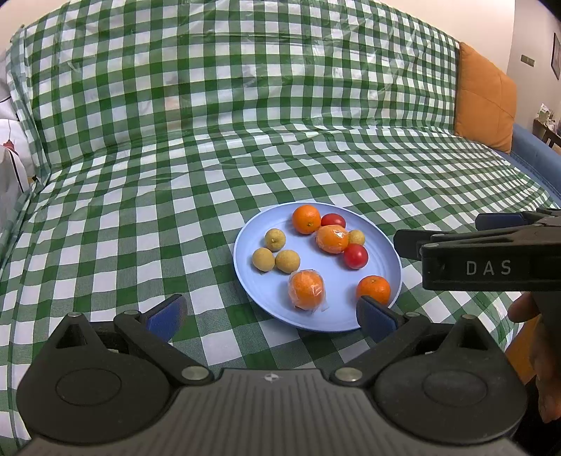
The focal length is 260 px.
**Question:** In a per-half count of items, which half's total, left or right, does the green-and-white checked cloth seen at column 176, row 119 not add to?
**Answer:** right

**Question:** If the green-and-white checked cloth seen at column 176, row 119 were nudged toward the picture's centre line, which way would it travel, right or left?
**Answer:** right

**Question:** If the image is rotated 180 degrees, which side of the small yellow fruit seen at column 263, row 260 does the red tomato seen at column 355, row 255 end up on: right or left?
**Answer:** left

